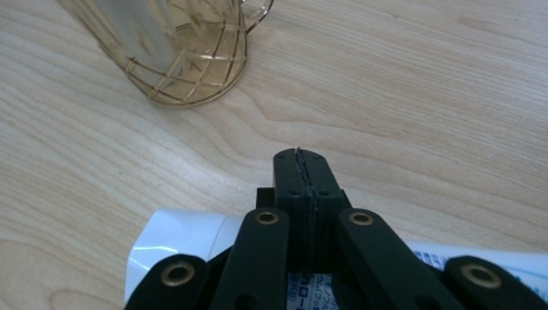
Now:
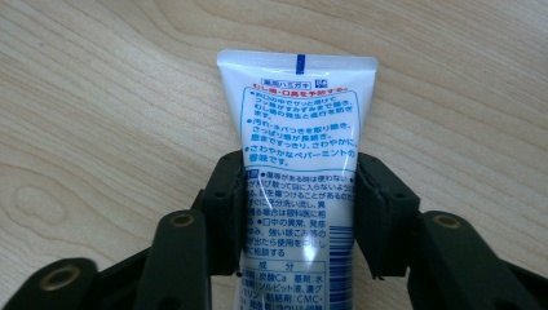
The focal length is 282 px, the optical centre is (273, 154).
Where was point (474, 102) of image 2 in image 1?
[545, 212]
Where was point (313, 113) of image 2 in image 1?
hidden
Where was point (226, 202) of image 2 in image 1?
on the gripper
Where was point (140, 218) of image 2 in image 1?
out of view
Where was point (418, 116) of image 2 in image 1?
[486, 229]
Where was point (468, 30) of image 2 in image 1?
[514, 141]
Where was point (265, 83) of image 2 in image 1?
hidden
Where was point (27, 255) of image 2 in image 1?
out of view
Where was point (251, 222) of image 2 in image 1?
moved
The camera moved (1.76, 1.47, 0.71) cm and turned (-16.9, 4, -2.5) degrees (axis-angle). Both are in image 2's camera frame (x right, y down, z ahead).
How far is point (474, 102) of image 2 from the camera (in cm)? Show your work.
Same point in image 1: (545, 212)
Lens distortion: small
Corrected for the turn = (545, 212) rotated by (16.9, -4, 2.5) degrees = (504, 137)
Parallax in y = 137 - 102 = 35 px
Pixels from centre = 137 - 154 = -17 px
Depth = (focal length · move down - pixels from centre · move ahead) / parallax = (282 · 1.47 - (-17) · 0.71) / 35 = (414.54 - (-12.07)) / 35 = 426.61 / 35 = 12.2 cm
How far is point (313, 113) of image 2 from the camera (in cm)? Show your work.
Same point in image 1: hidden, so can't triangulate
Depth by eye ≈ 8.9 cm
